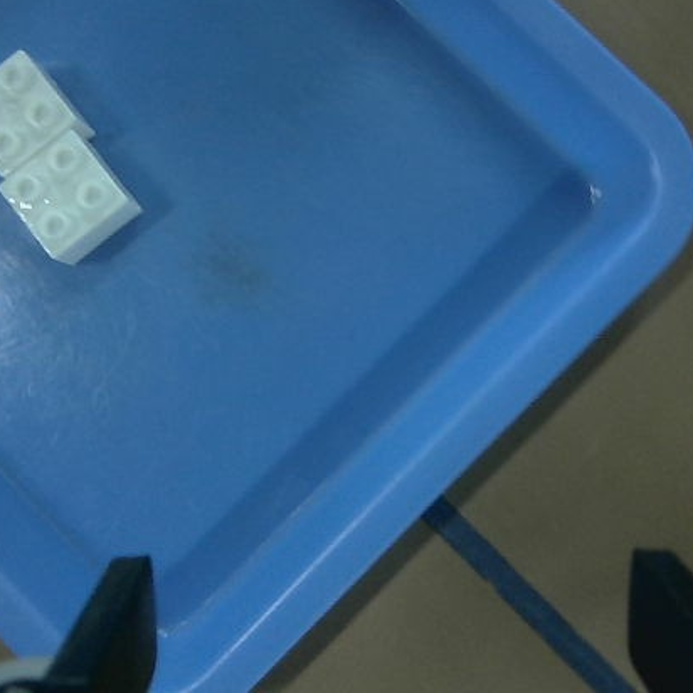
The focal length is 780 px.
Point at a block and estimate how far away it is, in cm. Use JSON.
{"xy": [69, 201], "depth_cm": 26.2}
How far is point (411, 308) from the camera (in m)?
0.276
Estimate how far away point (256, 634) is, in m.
0.241
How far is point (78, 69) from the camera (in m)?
0.286
